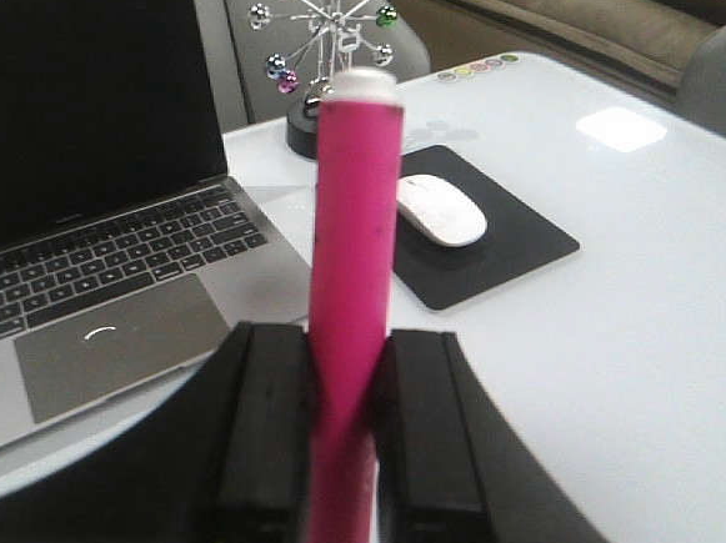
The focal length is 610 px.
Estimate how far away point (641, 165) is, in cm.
64.9
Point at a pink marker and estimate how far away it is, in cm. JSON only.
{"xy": [361, 117], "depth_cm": 9.6}
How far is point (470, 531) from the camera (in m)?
0.073
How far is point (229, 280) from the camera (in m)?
0.493
